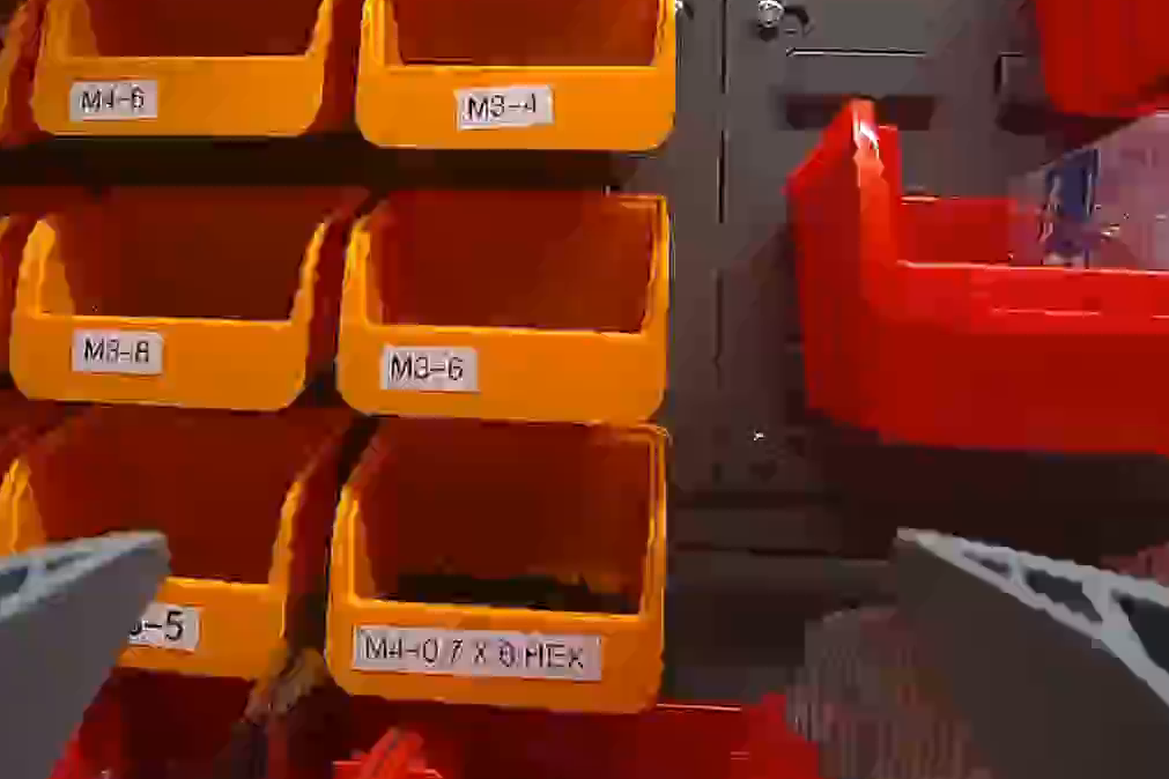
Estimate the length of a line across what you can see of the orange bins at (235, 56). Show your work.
Actual size ≈ 9.7 cm
Edge pixels: (36, 62), (350, 54)
Size in the image = sqrt((350 - 36)^2 + (62 - 54)^2) = 314 px
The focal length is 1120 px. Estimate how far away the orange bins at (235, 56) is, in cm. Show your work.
Depth = focal length * actual size / size in the image = 1120 * 9.7 / 314 = 34.6 cm
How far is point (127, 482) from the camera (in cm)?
37.5
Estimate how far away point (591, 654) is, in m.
0.295
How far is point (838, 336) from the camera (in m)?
0.290
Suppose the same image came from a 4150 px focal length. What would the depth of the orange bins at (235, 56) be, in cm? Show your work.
Depth = focal length * actual size / size in the image = 4150 * 9.7 / 314 = 128.2 cm
